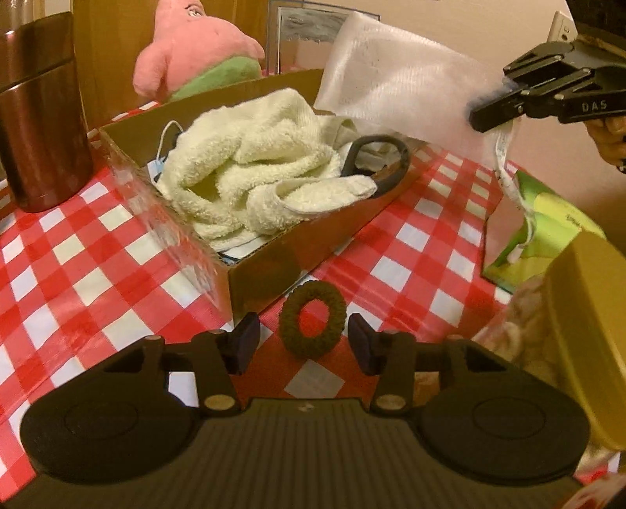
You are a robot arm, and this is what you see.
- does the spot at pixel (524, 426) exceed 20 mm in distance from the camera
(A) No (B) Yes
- B
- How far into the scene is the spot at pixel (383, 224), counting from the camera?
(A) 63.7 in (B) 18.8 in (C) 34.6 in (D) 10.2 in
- D
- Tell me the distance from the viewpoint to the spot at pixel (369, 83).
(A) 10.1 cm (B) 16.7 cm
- B
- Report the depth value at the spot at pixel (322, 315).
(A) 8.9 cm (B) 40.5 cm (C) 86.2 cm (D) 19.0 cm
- D
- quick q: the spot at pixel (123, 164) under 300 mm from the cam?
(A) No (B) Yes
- B
